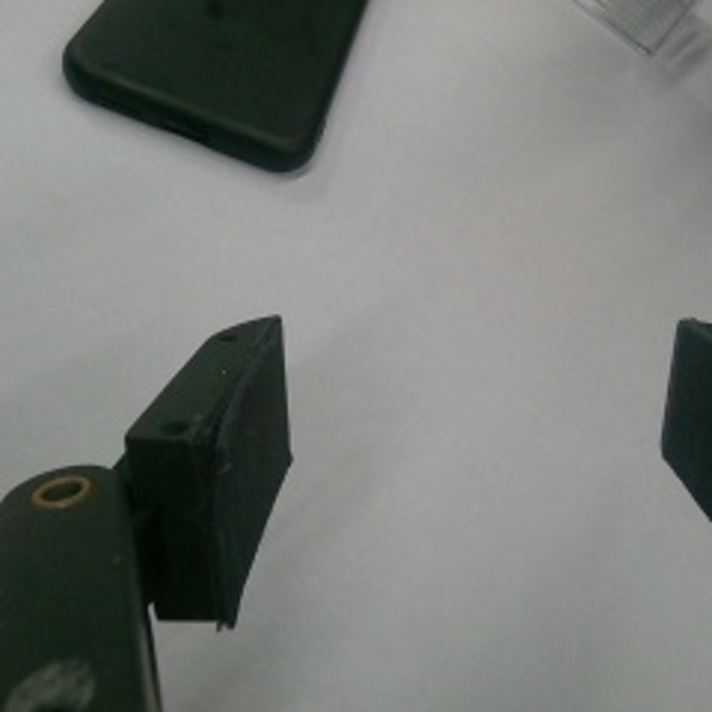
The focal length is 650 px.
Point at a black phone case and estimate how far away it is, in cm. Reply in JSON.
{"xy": [215, 66], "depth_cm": 20.6}
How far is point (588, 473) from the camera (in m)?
0.192
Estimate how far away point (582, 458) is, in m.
0.193
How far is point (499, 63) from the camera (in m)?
0.287
